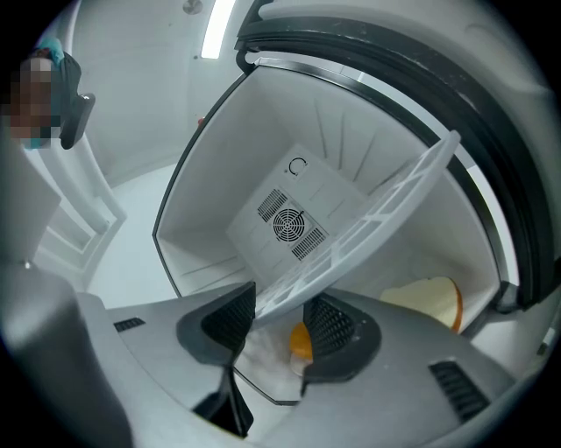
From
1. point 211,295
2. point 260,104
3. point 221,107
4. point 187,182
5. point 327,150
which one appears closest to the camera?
point 211,295

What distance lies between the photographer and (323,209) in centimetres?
28.9

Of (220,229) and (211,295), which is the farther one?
(220,229)

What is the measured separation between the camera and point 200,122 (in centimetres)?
25.1

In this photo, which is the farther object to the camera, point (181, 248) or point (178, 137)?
point (178, 137)

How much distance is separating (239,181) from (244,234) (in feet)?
0.51

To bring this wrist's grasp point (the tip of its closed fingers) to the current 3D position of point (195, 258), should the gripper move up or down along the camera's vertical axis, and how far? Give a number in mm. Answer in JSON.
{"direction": "down", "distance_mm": 31}

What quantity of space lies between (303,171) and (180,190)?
10.37 inches

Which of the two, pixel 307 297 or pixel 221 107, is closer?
pixel 307 297

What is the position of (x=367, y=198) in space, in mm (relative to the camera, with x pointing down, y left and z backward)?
(-47, -181, -245)

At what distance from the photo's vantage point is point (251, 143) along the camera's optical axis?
0.23 meters

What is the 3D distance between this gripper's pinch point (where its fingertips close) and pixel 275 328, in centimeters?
24.5

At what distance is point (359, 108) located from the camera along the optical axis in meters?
0.09

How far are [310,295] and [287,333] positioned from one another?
0.907 feet

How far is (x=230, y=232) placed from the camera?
39.1 cm

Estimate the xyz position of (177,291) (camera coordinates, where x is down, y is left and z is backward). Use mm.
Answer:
(133, 192, -191)

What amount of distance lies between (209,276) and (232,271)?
64 millimetres

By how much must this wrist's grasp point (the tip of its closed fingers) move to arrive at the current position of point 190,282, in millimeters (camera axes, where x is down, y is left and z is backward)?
(67, 168, -107)

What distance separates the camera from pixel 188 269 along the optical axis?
0.23m

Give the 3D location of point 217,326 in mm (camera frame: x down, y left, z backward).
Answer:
(55, 33, -53)

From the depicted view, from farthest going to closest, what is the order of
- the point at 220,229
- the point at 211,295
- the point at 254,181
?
the point at 220,229 > the point at 254,181 > the point at 211,295

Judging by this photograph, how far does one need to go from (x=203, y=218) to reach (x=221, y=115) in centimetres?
22.7

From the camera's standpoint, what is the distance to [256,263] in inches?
14.03

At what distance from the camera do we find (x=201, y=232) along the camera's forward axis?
315mm

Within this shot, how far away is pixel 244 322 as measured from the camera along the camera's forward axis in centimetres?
8.1

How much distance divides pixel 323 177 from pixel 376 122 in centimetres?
20.1

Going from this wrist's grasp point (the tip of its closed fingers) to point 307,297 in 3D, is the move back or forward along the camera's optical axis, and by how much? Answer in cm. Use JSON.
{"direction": "back", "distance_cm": 3.0}
